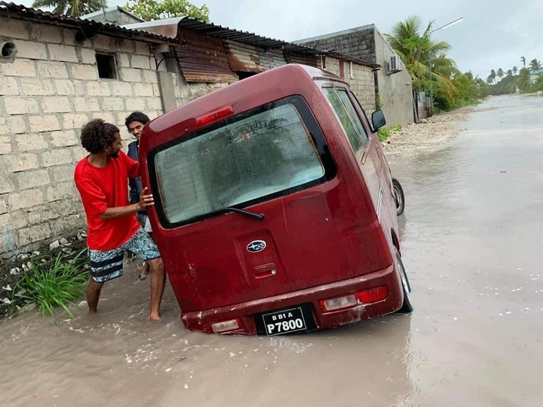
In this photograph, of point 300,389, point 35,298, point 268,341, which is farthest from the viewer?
point 35,298

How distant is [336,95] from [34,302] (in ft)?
11.6

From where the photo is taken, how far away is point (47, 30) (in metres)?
5.16

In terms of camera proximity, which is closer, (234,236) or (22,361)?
(234,236)

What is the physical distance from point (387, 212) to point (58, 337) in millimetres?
2897

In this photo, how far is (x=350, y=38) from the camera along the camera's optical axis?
816 inches

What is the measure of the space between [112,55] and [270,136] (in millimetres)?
4290

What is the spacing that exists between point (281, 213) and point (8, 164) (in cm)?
338

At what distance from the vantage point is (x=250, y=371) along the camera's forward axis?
9.29 feet

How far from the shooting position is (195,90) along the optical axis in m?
7.95

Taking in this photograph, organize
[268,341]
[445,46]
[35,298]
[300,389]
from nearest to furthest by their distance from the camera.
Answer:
[300,389] → [268,341] → [35,298] → [445,46]

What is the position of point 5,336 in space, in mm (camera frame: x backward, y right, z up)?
(-3846, -2311, -1157)

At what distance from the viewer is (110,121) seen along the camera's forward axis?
5.98m

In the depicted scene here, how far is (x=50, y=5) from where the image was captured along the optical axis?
76.0 ft

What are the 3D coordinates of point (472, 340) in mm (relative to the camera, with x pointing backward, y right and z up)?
(-2881, 1304, -892)

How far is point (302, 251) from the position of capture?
275 cm

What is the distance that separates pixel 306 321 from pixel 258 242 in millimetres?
630

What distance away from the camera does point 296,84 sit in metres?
2.68

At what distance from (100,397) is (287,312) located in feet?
4.19

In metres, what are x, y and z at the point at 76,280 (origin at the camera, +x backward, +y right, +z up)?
(-4.80, -2.12, -0.83)

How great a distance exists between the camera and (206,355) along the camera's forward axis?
3055 millimetres

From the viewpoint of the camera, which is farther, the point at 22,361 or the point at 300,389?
the point at 22,361

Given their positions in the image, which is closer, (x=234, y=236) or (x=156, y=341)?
(x=234, y=236)
